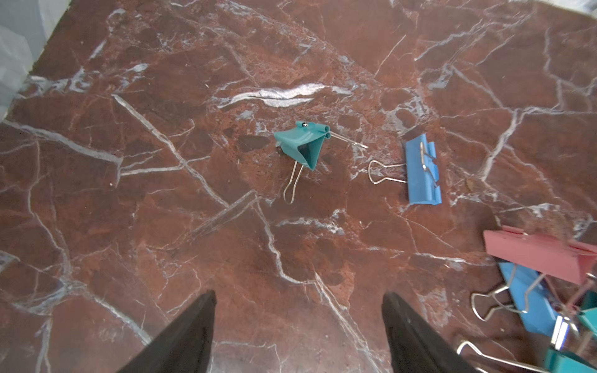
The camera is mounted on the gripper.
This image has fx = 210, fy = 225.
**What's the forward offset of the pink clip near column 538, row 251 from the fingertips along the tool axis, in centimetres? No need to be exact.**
About 5cm.

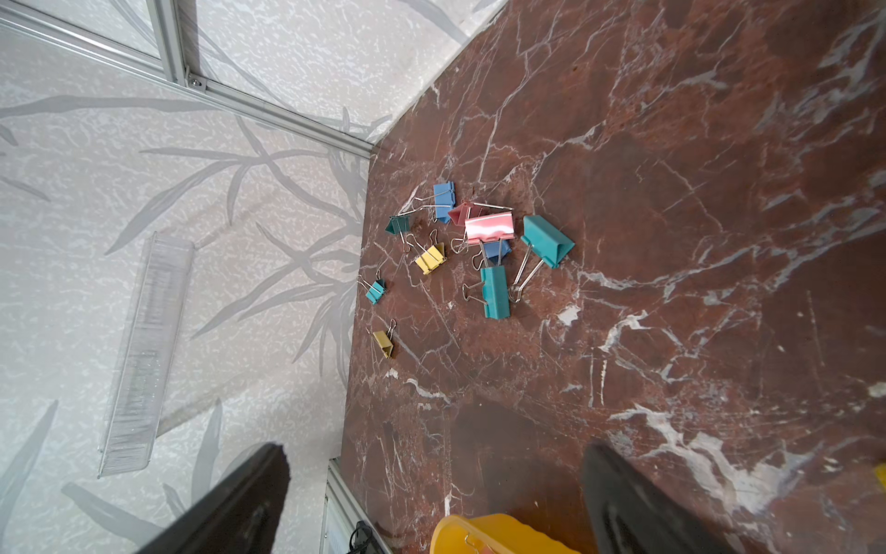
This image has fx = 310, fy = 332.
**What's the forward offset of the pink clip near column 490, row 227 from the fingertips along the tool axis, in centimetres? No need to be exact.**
About 26cm.

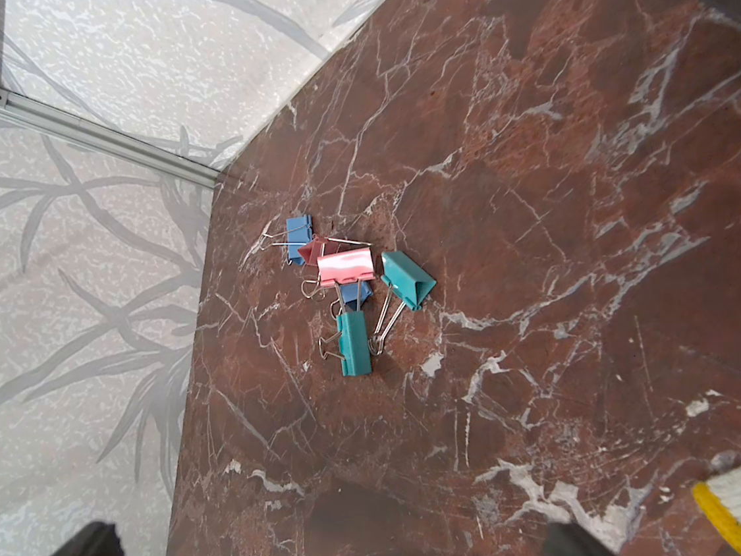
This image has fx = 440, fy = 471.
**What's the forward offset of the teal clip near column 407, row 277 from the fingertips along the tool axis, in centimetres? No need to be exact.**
About 25cm.

